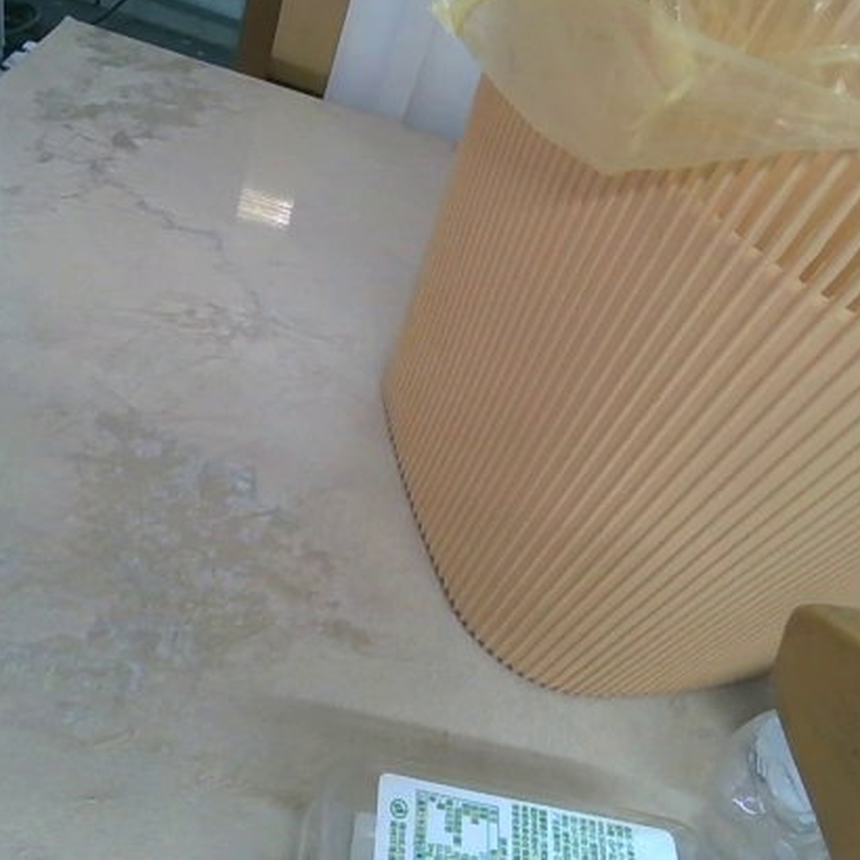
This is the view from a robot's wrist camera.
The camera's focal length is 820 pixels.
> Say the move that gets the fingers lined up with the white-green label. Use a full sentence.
To aim the arm at the white-green label, jog it 1.9 cm to the right and 14.8 cm down.
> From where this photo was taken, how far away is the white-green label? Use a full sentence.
The camera sees the white-green label at a depth of 23.0 cm.
